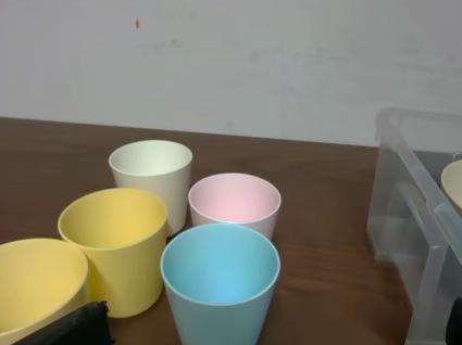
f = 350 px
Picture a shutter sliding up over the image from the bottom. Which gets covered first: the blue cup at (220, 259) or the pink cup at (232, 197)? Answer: the blue cup
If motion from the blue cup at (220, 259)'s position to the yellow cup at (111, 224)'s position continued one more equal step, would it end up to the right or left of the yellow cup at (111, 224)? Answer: left
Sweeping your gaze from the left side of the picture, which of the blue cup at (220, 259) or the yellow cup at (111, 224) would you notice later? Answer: the blue cup
